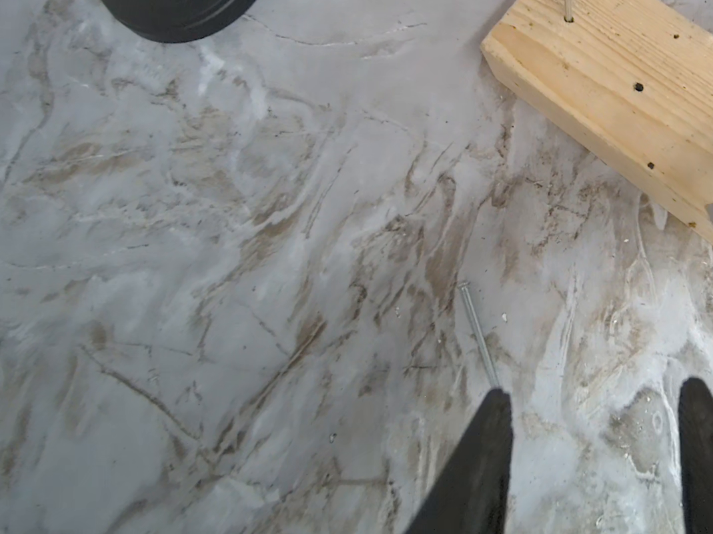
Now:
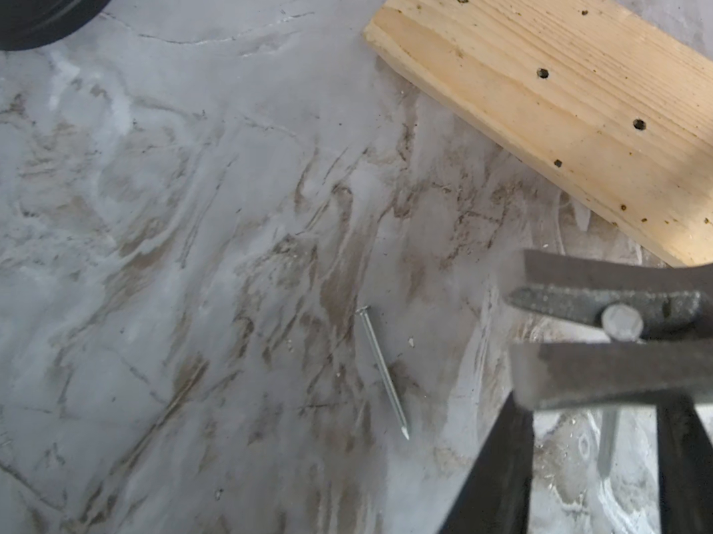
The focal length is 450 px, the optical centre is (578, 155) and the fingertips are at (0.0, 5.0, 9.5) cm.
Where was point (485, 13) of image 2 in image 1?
[589, 32]
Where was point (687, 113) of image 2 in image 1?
out of view
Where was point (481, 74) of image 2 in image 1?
[584, 84]
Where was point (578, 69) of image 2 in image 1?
[669, 84]
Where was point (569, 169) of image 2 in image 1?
[661, 170]
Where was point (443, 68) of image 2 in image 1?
[551, 77]
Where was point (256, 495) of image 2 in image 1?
[364, 441]
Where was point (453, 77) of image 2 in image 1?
[560, 85]
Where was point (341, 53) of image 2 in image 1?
[448, 59]
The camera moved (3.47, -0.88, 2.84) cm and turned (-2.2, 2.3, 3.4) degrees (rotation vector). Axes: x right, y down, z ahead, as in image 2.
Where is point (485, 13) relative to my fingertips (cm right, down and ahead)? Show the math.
Match in image 1: (589, 32)
Lens distortion: small
Corrected for the turn = (589, 32) rotated by (2.2, -2.3, -3.4) degrees = (563, 13)
Shift in x = 563 - 485 = 78 px
Pixels from centre = 563 - 578 = -15 px
Depth = (focal length * move right - pixels from centre * move ahead) / shift = (450 * 3.47 - (-15) * 2.84) / 78 = (1561.5 - (-42.6)) / 78 = 1604.1 / 78 = 20.6 cm
Right of the camera ~ -4.2 cm
Down from the camera ~ -6.1 cm
From the fingertips = (right, down, depth) - fingertips = (-4.2, -6.1, 20.6) - (0.0, 5.0, 9.5) = (-4.2, -11.1, 11.1) cm
Is that point where the fingertips would close? no
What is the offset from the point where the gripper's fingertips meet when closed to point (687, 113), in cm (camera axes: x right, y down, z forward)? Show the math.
Match in image 1: out of view, so can't triangulate
Depth ~ 19.3 cm
Right of the camera = (x - centre x) * depth / focal length = (687 - 578) * 19.3 / 450 = 4.7 cm
Down from the camera = (y - centre y) * depth / focal length = (113 - 155) * 19.3 / 450 = -1.8 cm
From the fingertips = (right, down, depth) - fingertips = (4.7, -1.8, 19.3) - (0.0, 5.0, 9.5) = (4.7, -6.8, 9.8) cm
Is that point where the fingertips would close? no
